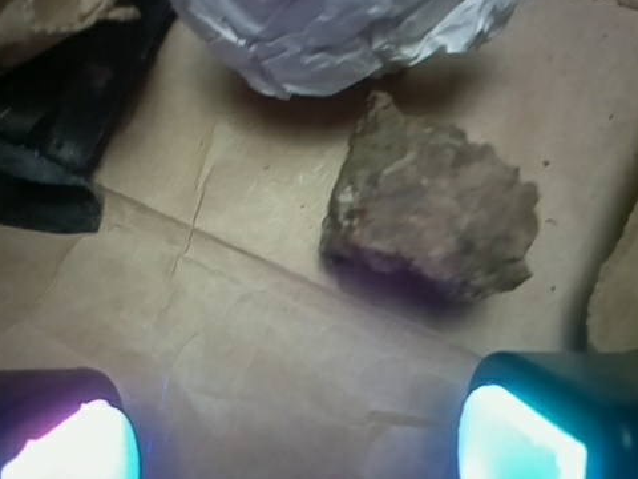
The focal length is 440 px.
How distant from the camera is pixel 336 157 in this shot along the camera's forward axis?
95 mm

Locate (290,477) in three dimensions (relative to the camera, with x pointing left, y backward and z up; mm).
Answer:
(5, -85, -47)

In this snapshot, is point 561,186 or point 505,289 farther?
point 561,186

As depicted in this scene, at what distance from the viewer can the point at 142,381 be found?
0.087 m

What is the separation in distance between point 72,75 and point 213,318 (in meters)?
0.057

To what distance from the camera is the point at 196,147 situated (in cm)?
9.4

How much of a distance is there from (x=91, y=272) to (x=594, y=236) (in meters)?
0.106

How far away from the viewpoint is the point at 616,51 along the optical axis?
9.7 cm

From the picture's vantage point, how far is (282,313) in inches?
3.54

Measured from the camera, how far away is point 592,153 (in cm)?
9.5

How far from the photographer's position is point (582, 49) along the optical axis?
98mm

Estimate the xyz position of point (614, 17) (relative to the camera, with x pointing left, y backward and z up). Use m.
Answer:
(-0.067, -0.098, 0.049)

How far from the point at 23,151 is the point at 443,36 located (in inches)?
3.31

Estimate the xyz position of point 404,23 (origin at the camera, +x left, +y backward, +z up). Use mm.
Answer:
(-15, -75, 37)

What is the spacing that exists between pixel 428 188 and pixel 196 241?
0.049 meters

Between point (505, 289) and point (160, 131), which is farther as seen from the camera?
point (160, 131)

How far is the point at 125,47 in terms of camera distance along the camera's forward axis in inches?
3.42

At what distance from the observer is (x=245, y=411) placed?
87 millimetres

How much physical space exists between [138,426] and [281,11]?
0.083m
